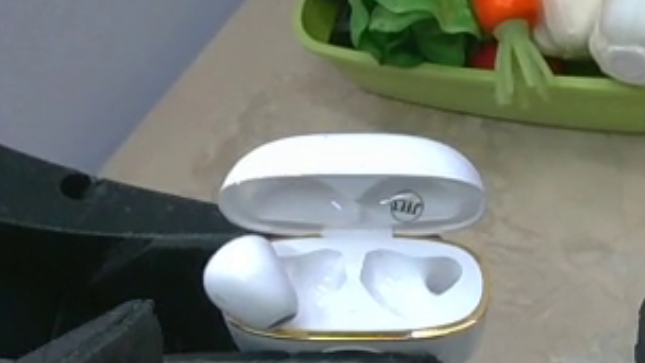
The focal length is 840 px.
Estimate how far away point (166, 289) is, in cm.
18.7
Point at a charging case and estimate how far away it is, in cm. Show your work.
Location: (355, 209)
Edges: (353, 134), (353, 349)
Size in pixels = 349 - 134 = 215 px
Physical size ~ 4.1 cm
Distance from the camera = focal length * physical size / size in pixels = 840 * 4.1 / 215 = 16.0 cm
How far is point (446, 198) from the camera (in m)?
0.163
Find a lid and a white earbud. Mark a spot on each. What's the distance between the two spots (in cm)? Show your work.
Lid: pixel (312, 183), depth ~ 15.9 cm
White earbud: pixel (247, 283), depth ~ 15.3 cm
Offset across the image ~ 2.2 cm
Depth offset = 15.9 - 15.3 = 0.6 cm
Straight-line distance = sqrt(offset across the image**2 + depth offset**2) = sqrt(2.2**2 + 0.6**2) = 2.3 cm
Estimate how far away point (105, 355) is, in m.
0.121
